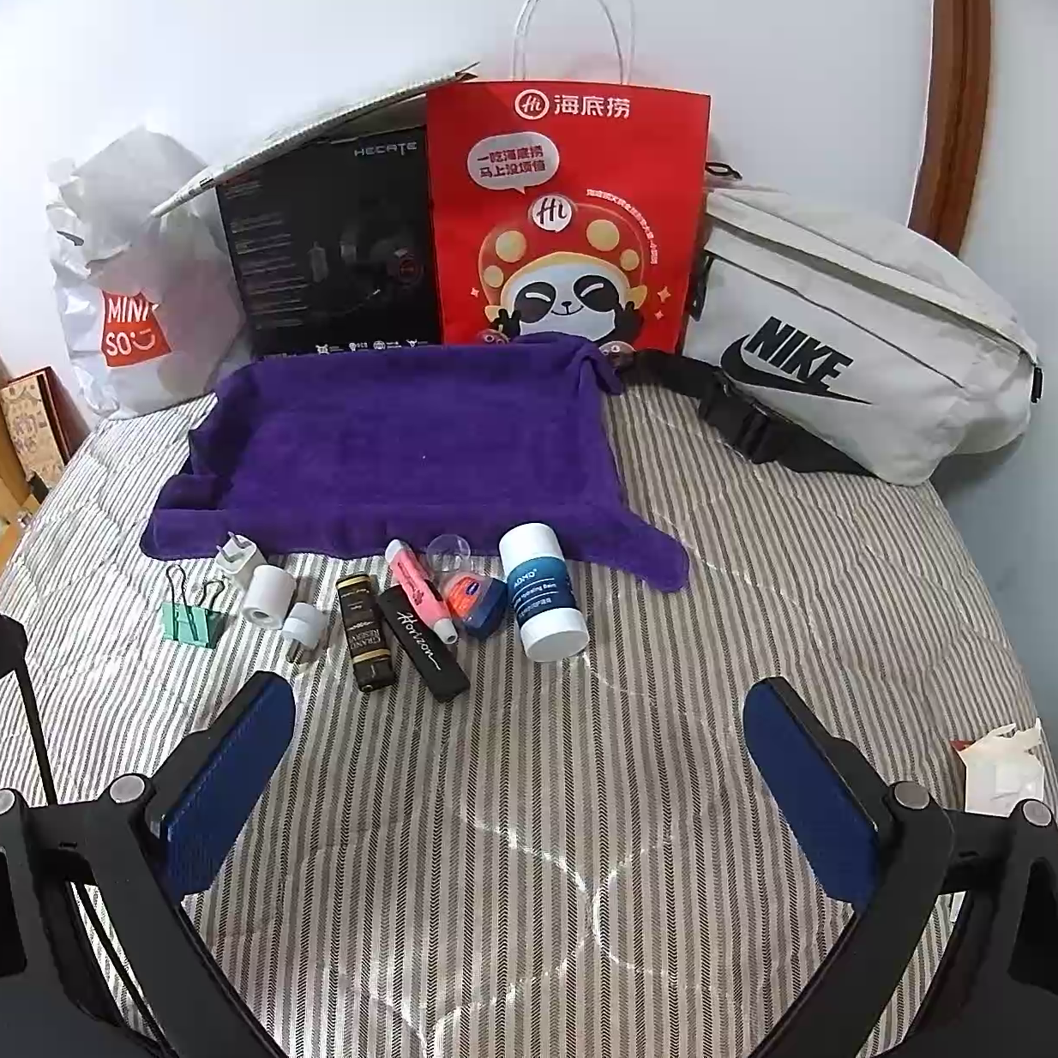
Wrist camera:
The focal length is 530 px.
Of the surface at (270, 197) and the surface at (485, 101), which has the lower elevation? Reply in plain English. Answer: Of the surface at (270, 197) and the surface at (485, 101), the surface at (270, 197) is lower.
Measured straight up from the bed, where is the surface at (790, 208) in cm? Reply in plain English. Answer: Measured up from the bed, the surface at (790, 208) is at 19.2 centimetres.
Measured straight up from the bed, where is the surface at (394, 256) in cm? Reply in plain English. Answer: Relative to the bed, the height of the surface at (394, 256) is 11.8 centimetres.
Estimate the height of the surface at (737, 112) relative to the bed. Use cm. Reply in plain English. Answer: The surface at (737, 112) is 26.9 centimetres above the bed.
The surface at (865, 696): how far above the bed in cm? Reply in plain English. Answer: Measured up from the bed, the surface at (865, 696) is at 0.0 centimetres.
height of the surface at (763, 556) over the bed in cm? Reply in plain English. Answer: The surface at (763, 556) is 0.0 centimetres above the bed.
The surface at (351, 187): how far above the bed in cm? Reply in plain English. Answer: The surface at (351, 187) is 19.2 centimetres above the bed.
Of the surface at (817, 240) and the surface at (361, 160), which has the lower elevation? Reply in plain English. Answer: Of the surface at (817, 240) and the surface at (361, 160), the surface at (817, 240) is lower.
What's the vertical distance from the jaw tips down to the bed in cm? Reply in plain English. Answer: To bring its tips level with the bed, the hand must descend 14.5 centimetres.
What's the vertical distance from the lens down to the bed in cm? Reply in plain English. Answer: The lens's height over the bed is 26.5 centimetres.
